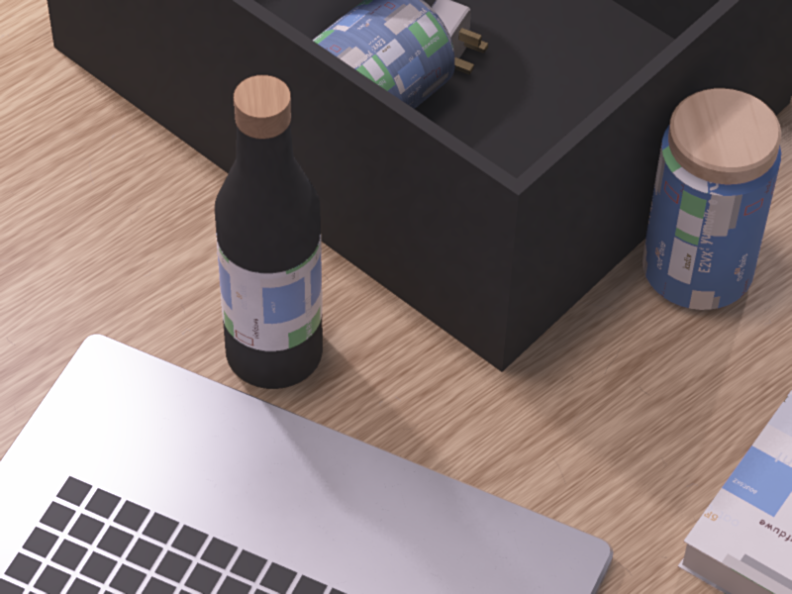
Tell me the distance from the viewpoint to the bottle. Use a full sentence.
The depth of the bottle is 125 cm.

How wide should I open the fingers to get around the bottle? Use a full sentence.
Side to side, the width of the bottle is about 6 cm.

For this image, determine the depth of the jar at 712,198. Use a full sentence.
The jar at 712,198 sits 131 cm from the camera.

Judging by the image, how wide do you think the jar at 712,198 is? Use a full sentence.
The breadth of the jar at 712,198 is about 7 cm.

